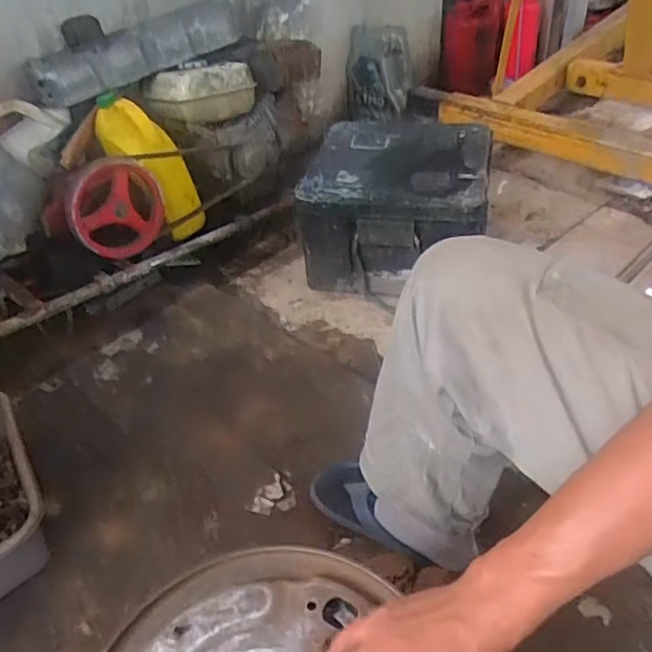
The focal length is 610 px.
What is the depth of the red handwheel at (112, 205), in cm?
117.0
